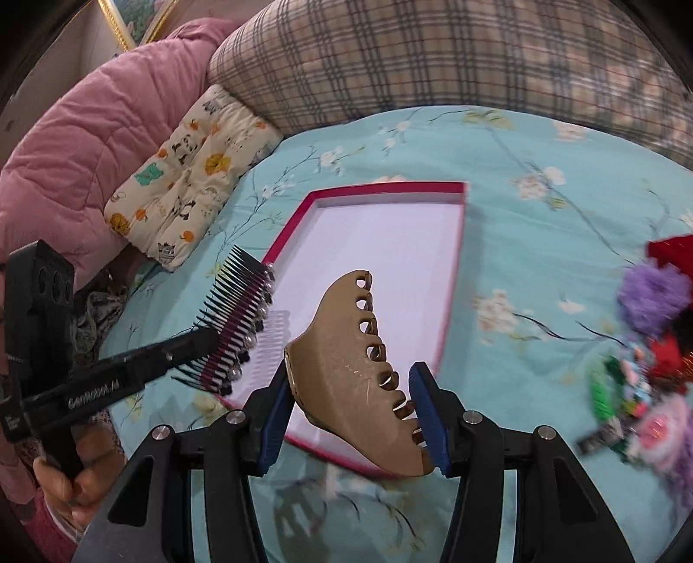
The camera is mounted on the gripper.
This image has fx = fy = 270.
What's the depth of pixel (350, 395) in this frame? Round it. 11 cm
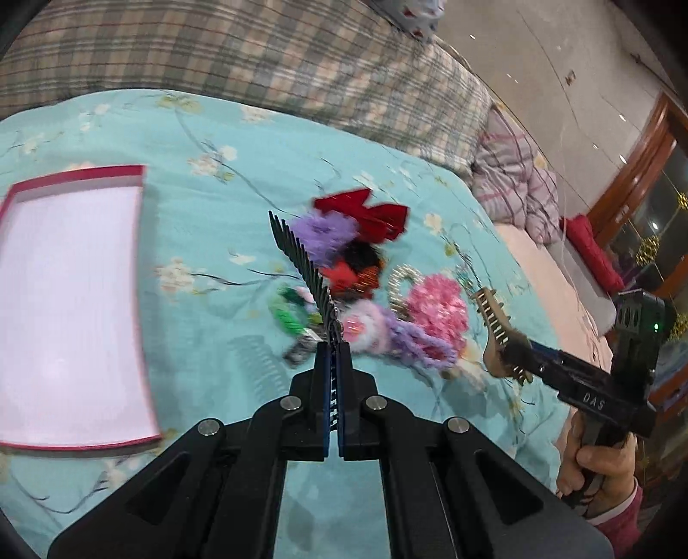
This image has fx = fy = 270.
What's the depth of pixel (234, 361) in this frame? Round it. 21 cm
